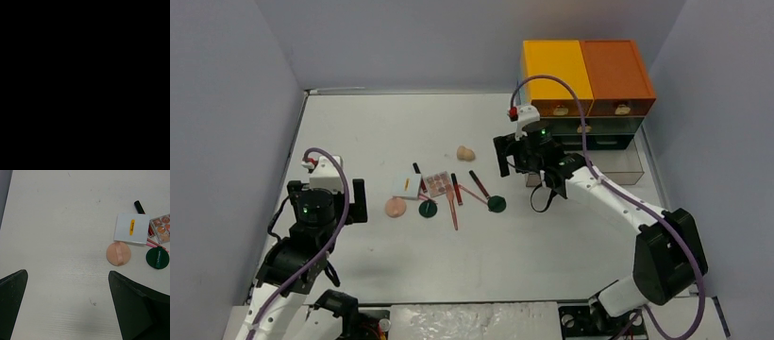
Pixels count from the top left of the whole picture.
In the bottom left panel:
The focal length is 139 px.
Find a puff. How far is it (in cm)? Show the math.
Position in the image: (118, 253)
Edges: (106, 254), (130, 254)
Apparent span = 130 - 106 = 24 px
Physical span ≈ 5.8 cm
Distance = focal length × physical span / apparent span = 139 × 5.8 / 24 = 33.6 cm
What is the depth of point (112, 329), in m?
0.306
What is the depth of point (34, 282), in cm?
35.5
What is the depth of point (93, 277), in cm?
33.8
